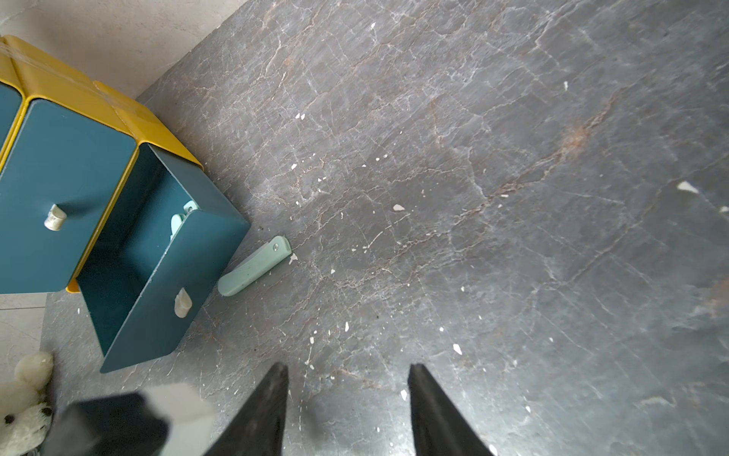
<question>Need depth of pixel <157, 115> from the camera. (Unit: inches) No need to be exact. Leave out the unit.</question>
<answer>16</answer>
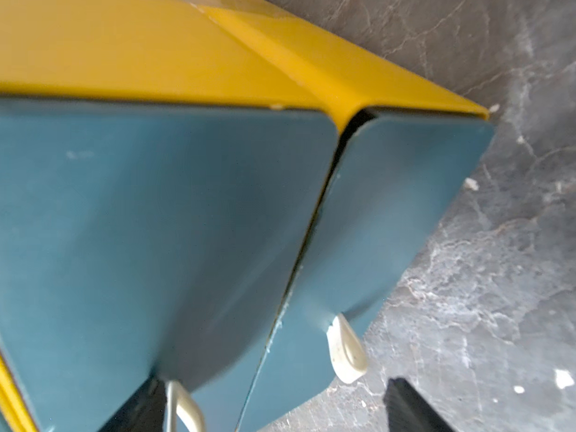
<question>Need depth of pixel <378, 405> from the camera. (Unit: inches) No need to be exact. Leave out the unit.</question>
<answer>7</answer>
